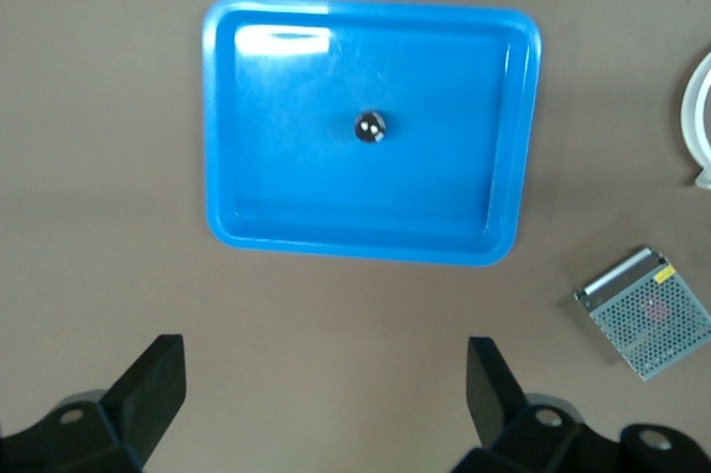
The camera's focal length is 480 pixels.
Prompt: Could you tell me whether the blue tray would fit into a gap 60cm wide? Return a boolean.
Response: True

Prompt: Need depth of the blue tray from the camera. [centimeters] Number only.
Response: 50.7

